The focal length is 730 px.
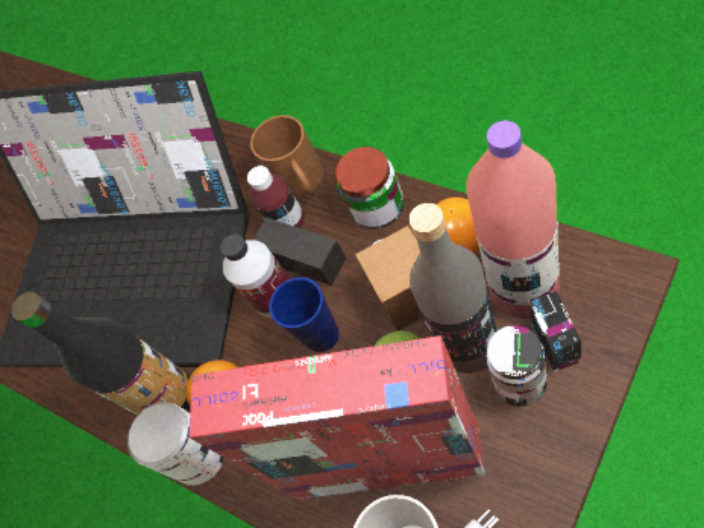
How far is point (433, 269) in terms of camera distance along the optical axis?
27.20 inches

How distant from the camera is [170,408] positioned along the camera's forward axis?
838 millimetres

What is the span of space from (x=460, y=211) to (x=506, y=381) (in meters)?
0.23

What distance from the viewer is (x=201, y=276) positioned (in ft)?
3.40

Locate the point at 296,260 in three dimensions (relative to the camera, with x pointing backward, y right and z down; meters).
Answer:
(-0.961, -0.072, -0.005)

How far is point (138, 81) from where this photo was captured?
3.196ft

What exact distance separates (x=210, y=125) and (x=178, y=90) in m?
0.06

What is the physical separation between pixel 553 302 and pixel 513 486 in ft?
0.69

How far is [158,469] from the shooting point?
0.83 m

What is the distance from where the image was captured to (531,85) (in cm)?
222.6

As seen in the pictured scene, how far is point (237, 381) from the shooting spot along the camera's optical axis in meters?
0.64

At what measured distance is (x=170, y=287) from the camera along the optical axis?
1.04m

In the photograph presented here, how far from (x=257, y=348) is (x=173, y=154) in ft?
0.97

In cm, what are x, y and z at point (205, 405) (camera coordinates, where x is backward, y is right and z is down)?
(-63.3, -12.6, 12.3)

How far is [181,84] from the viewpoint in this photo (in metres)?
0.96

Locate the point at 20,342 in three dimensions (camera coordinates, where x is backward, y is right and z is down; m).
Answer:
(-1.067, -0.472, 0.112)
